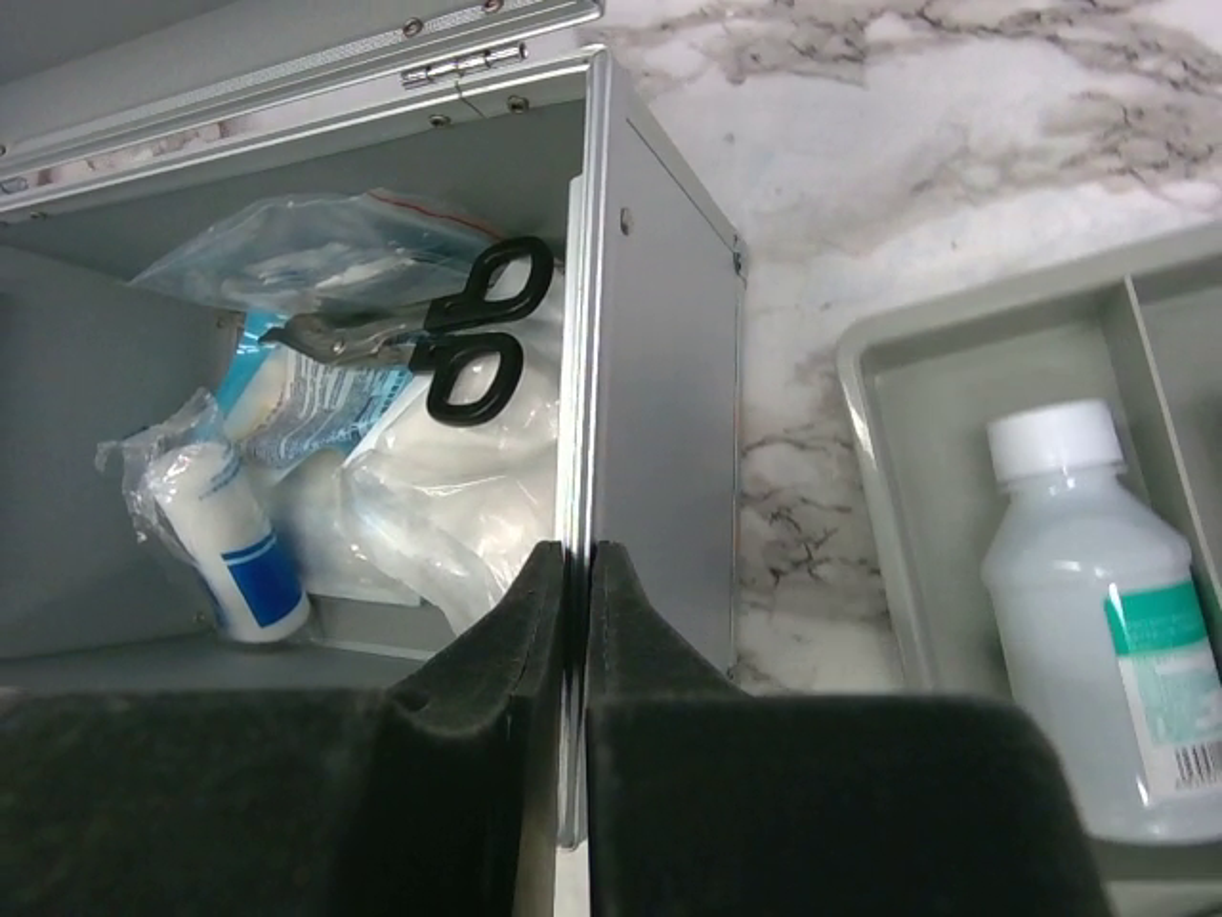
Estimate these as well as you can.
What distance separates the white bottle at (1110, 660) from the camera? That's 16.7 cm.
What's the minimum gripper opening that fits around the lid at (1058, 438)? 1.6 cm
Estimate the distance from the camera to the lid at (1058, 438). Around 18.1 cm.
